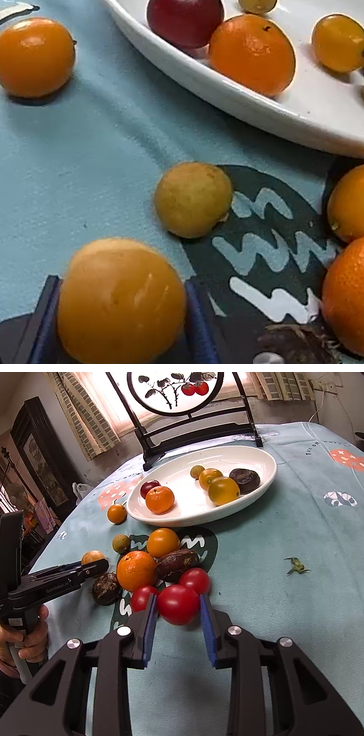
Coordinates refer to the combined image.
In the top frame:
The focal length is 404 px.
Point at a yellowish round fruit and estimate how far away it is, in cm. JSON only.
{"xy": [193, 199], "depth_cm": 13.6}
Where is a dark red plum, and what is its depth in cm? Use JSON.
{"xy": [185, 12], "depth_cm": 18.5}
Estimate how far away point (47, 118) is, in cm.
17.4
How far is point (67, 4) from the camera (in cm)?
23.8
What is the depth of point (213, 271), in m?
0.14
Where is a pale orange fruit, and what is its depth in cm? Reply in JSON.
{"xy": [121, 303], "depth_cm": 9.7}
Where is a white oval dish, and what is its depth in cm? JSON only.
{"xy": [260, 122], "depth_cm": 16.1}
